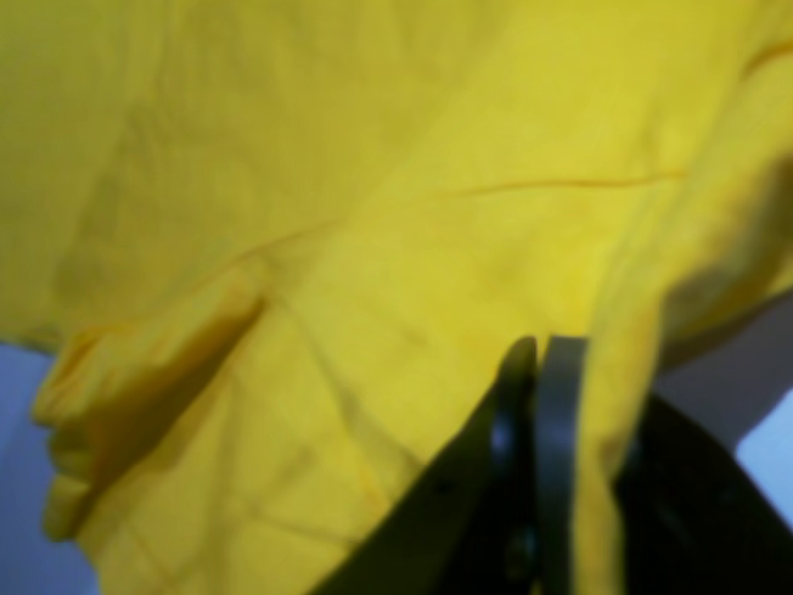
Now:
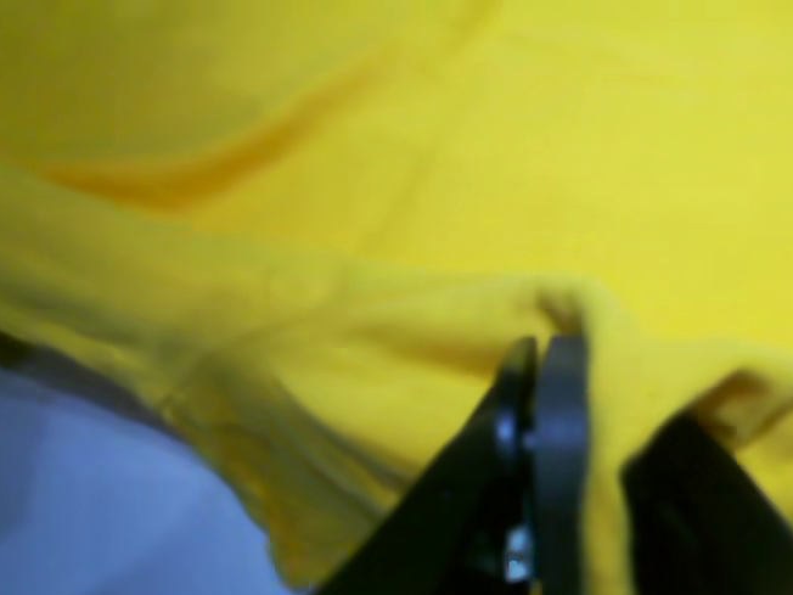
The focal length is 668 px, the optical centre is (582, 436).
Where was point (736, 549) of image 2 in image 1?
on the gripper
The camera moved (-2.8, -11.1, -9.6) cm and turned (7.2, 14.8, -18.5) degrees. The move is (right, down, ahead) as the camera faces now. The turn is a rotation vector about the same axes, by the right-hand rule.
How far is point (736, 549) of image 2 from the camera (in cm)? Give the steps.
Match in image 1: it moves with the camera, so can't triangulate
Estimated depth: about 7.4 cm
